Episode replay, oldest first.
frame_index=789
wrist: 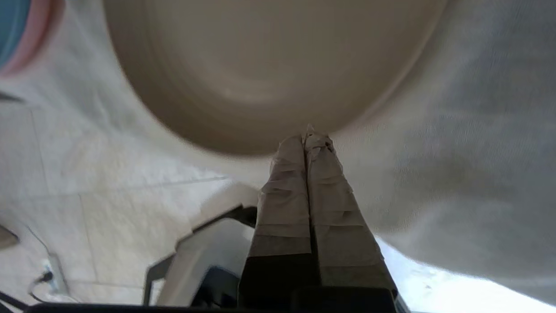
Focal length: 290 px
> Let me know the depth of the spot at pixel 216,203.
The spot at pixel 216,203 is at a depth of 0.89 metres.
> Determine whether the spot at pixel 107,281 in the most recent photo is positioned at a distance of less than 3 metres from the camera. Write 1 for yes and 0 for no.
1
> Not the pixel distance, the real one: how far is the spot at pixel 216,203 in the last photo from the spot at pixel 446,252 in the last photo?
A straight line from the spot at pixel 216,203 in the last photo to the spot at pixel 446,252 in the last photo would be 0.78 metres long.
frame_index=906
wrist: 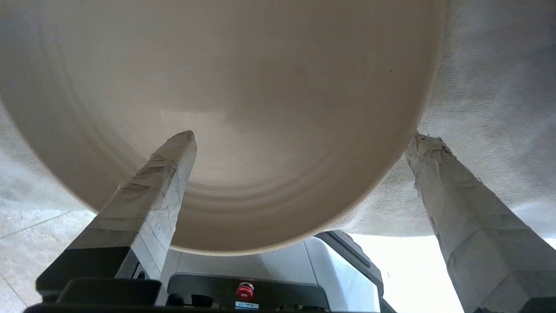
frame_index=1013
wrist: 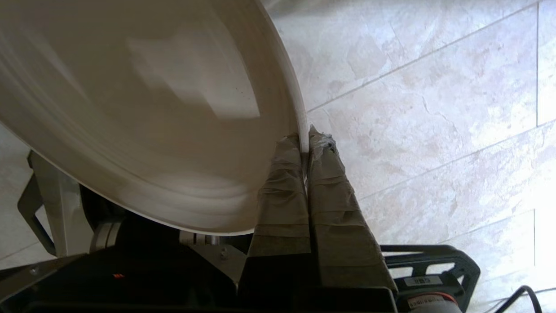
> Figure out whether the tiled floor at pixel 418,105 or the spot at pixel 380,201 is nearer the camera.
In the comparison between the spot at pixel 380,201 and the tiled floor at pixel 418,105, the closer to the camera is the tiled floor at pixel 418,105.
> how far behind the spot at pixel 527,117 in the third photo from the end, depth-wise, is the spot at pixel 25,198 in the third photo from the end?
From the camera, the spot at pixel 25,198 in the third photo from the end is more distant than the spot at pixel 527,117 in the third photo from the end by 1.17 metres.
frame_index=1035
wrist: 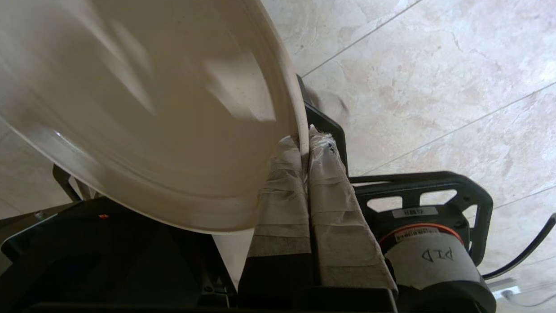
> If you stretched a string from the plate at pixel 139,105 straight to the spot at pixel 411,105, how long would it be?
The spot at pixel 411,105 lies at a distance from the plate at pixel 139,105 of about 0.66 metres.
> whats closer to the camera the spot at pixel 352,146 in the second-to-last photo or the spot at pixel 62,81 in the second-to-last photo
Between the spot at pixel 352,146 in the second-to-last photo and the spot at pixel 62,81 in the second-to-last photo, the one more in the foreground is the spot at pixel 62,81 in the second-to-last photo.
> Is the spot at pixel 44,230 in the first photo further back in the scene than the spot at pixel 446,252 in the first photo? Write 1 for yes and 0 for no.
1
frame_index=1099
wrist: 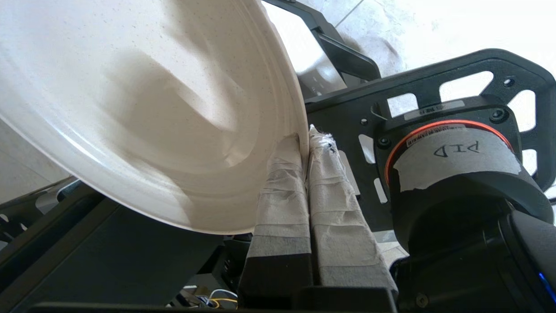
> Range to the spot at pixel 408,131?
By my estimate, the spot at pixel 408,131 is 0.23 metres from the camera.
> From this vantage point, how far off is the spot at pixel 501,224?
The spot at pixel 501,224 appears at a camera distance of 0.15 metres.
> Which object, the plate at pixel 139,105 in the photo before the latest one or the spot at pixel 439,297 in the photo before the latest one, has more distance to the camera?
Ranking the plate at pixel 139,105 in the photo before the latest one and the spot at pixel 439,297 in the photo before the latest one by depth, the farther comes out as the spot at pixel 439,297 in the photo before the latest one.
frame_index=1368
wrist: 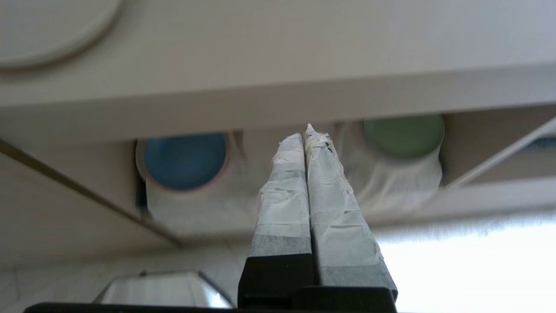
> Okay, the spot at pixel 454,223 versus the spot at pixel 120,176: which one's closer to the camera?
Comparing how far the spot at pixel 454,223 and the spot at pixel 120,176 are from the camera, the nearer is the spot at pixel 120,176.
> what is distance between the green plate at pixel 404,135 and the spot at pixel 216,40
The real-world distance between the green plate at pixel 404,135 and the spot at pixel 216,40 is approximately 0.54 metres.
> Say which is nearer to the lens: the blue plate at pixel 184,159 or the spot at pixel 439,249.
Between the blue plate at pixel 184,159 and the spot at pixel 439,249, the one more in the foreground is the blue plate at pixel 184,159.
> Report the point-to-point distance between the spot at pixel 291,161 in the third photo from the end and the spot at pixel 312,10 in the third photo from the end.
The vector from the spot at pixel 291,161 in the third photo from the end to the spot at pixel 312,10 in the third photo from the end has a length of 0.56 metres.
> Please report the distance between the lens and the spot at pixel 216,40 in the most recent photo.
The spot at pixel 216,40 in the most recent photo has a depth from the camera of 0.31 metres.
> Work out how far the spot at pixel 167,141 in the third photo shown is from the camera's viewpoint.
The range from the camera to the spot at pixel 167,141 in the third photo shown is 0.18 metres.
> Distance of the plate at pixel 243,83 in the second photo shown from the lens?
The camera is separated from the plate at pixel 243,83 in the second photo shown by 0.15 metres.
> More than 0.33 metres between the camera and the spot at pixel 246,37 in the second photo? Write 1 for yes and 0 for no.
0
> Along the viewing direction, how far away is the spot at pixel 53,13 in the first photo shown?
From where the picture was taken, the spot at pixel 53,13 in the first photo shown is about 0.21 metres away.
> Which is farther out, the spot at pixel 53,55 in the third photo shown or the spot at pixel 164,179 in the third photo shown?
Comparing the spot at pixel 53,55 in the third photo shown with the spot at pixel 164,179 in the third photo shown, the object at greater depth is the spot at pixel 164,179 in the third photo shown.
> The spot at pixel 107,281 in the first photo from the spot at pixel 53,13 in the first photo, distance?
The real-world distance between the spot at pixel 107,281 in the first photo and the spot at pixel 53,13 in the first photo is approximately 1.30 metres.
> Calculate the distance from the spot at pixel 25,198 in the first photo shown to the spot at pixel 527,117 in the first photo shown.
The real-world distance between the spot at pixel 25,198 in the first photo shown and the spot at pixel 527,117 in the first photo shown is approximately 1.72 metres.
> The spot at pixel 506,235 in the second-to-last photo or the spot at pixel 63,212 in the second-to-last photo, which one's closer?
For the spot at pixel 63,212 in the second-to-last photo versus the spot at pixel 506,235 in the second-to-last photo, closer to the camera is the spot at pixel 506,235 in the second-to-last photo.
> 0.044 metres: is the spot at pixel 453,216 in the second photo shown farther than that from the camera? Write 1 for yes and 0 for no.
1
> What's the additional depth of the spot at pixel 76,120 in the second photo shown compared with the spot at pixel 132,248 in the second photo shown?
Behind the spot at pixel 132,248 in the second photo shown, at a greater camera distance, sits the spot at pixel 76,120 in the second photo shown, by 0.08 metres.
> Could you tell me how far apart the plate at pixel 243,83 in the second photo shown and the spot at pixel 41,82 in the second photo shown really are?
The plate at pixel 243,83 in the second photo shown and the spot at pixel 41,82 in the second photo shown sit about 0.10 metres from each other.
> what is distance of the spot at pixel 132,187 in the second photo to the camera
The estimated depth of the spot at pixel 132,187 in the second photo from the camera is 0.10 metres.
